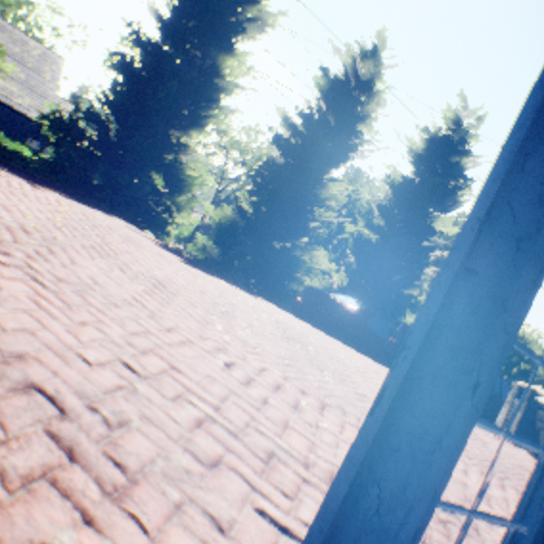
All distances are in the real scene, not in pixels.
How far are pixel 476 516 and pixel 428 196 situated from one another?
20.5 metres

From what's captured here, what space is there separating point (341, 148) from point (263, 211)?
10.9ft

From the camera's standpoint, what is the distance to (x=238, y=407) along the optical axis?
151 inches

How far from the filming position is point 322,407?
508 centimetres

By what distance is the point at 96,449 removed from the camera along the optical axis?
7.75 feet

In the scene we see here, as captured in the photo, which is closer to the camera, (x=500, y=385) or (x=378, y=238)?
(x=500, y=385)

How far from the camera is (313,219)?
66.8 ft

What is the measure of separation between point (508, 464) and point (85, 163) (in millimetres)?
13943

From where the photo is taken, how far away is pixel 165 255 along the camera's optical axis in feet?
31.7

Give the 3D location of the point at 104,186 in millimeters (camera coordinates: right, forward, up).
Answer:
(-4212, 16518, 2300)

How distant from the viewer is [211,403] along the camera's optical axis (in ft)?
11.9

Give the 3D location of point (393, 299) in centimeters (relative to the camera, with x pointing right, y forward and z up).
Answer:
(472, 2314, -98)

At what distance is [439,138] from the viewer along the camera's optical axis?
23.3 m

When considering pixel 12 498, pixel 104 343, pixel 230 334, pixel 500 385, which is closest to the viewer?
pixel 12 498

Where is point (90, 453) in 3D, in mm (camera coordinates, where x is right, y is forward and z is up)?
(-599, 2310, -604)

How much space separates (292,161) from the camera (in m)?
20.9

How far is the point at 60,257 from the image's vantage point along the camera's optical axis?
5.47m

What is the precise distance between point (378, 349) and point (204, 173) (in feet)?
23.2

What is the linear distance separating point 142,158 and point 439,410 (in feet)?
54.5

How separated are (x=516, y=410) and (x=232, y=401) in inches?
271

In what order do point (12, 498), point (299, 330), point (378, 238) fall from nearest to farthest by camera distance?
point (12, 498)
point (299, 330)
point (378, 238)

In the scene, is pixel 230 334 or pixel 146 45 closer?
pixel 230 334

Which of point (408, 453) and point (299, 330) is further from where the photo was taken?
point (299, 330)
